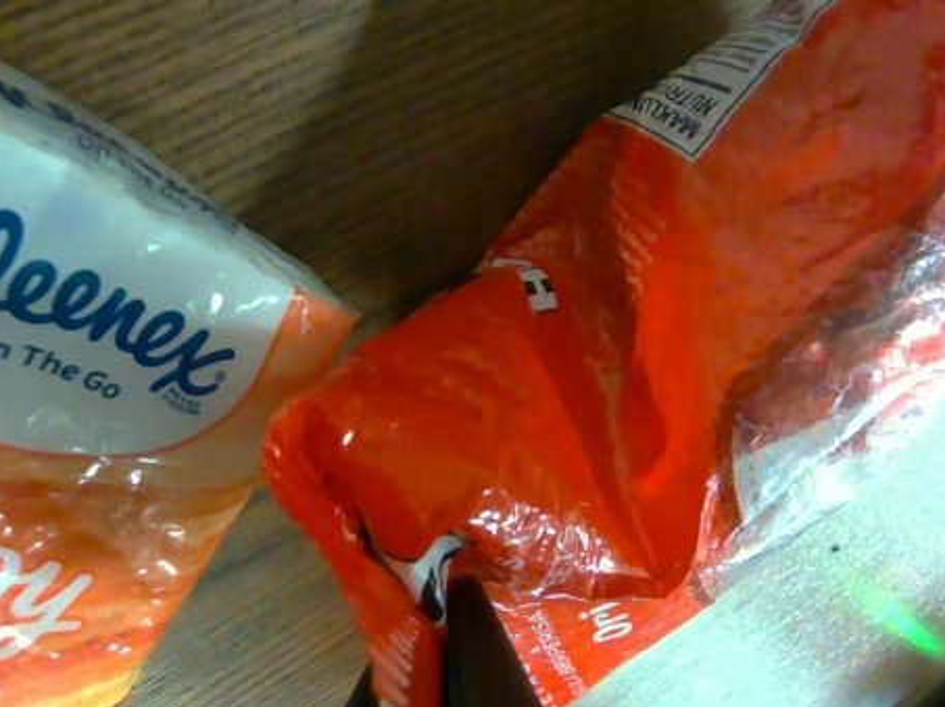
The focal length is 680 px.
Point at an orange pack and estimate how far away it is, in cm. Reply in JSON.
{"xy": [626, 407], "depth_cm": 8.7}
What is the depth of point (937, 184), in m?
0.084
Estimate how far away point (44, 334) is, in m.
0.062
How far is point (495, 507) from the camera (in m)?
0.077
